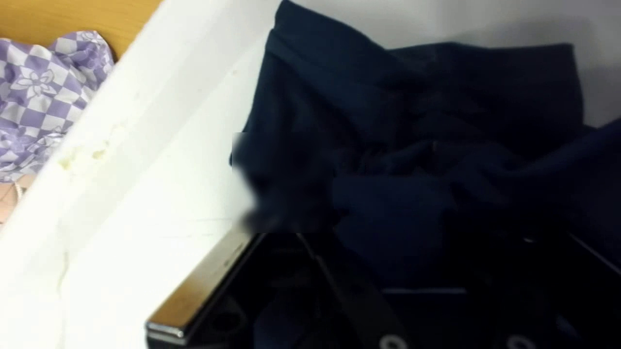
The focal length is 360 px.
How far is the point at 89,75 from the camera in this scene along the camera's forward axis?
12.88 inches

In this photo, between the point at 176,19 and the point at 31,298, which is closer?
the point at 176,19

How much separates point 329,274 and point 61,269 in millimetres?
182

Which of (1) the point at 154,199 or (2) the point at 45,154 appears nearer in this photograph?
(1) the point at 154,199

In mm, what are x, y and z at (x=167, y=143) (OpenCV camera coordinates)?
(-73, -16, 182)

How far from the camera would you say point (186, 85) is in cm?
17.3

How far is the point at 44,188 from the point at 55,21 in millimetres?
221

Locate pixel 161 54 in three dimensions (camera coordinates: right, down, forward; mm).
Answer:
(-71, -58, 171)

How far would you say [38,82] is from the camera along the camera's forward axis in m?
0.304

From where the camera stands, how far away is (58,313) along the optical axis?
20.6 cm

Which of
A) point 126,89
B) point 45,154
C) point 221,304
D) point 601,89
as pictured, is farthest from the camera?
point 45,154

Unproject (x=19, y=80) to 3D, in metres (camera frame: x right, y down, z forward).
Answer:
(-0.243, -0.079, 0.298)

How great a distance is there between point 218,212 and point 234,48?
0.083 meters

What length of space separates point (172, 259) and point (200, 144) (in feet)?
0.221

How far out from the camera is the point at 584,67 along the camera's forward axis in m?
0.147

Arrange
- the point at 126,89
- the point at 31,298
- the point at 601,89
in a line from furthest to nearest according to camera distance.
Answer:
the point at 31,298 > the point at 126,89 > the point at 601,89

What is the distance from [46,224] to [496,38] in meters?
0.244

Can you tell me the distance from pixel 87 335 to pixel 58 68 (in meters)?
0.228

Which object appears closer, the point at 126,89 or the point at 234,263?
the point at 234,263

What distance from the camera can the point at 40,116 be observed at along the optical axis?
1.025 ft

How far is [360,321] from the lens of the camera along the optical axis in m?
0.079

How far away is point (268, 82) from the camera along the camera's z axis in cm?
16.0

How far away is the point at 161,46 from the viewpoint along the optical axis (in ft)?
0.557
